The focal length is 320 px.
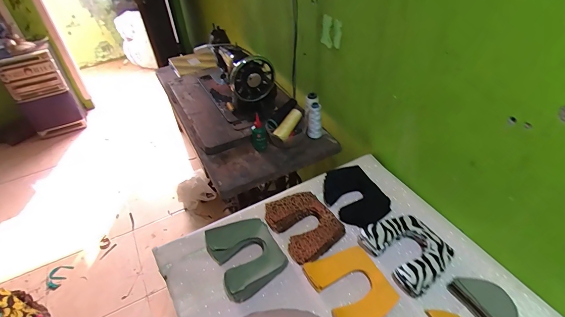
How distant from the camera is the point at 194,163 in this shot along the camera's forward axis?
2.216m

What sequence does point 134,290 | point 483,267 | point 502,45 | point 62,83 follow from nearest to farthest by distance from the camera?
point 502,45 < point 483,267 < point 134,290 < point 62,83

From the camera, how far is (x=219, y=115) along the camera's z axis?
104.7 cm

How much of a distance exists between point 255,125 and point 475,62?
0.562 meters

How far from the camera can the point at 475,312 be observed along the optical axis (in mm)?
578

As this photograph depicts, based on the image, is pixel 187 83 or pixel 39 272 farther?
pixel 39 272

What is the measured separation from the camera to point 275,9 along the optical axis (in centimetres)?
135.3

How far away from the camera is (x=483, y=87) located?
0.566 meters

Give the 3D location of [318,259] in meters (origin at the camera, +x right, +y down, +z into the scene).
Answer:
(0.076, 0.215, 0.681)

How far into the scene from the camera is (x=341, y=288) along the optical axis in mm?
629

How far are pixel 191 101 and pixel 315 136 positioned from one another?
45.7 cm

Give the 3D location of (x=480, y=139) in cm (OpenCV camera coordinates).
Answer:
(37.4, -3.6, 60.3)

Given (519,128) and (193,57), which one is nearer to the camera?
(519,128)

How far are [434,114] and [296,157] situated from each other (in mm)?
393

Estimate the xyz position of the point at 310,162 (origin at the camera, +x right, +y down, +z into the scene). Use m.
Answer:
(0.081, 0.012, 0.928)

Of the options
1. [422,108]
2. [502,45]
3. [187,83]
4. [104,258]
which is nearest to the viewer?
[502,45]

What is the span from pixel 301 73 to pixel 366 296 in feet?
2.519

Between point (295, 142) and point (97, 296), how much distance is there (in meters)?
1.227

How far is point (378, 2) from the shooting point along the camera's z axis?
0.720 meters

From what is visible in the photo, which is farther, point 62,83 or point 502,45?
point 62,83

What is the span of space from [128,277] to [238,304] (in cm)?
112.5

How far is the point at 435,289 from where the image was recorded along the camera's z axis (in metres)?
0.614

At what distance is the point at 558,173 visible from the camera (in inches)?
19.16
